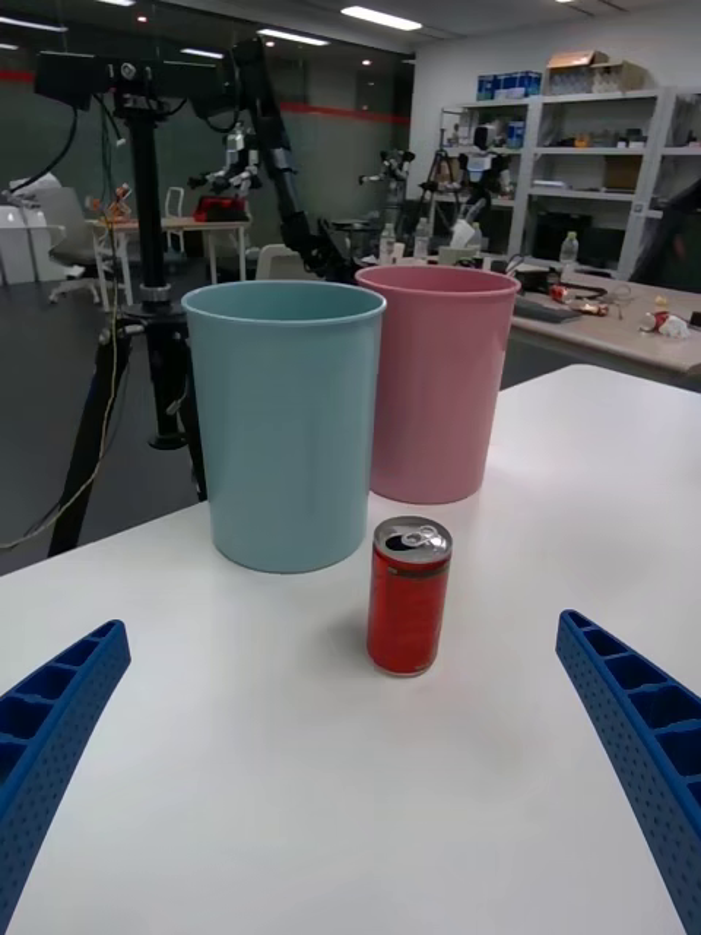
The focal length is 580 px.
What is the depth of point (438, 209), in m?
7.553
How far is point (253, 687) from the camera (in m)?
0.391
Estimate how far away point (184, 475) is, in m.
2.528
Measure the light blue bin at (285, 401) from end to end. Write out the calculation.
True span ≈ 26.5 cm
Opposite edges: (284, 282), (284, 571)
Span in pixels = 571 - 282 = 289 px
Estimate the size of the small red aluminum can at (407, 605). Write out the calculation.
True span ≈ 11.2 cm
Opposite edges: (401, 675), (415, 515)
Span in pixels = √((415 - 401)² + (675 - 515)²) = 161 px
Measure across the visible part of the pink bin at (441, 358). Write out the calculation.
True span ≈ 26.3 cm
Opposite edges: (437, 268), (437, 503)
Span in pixels = 503 - 268 = 235 px
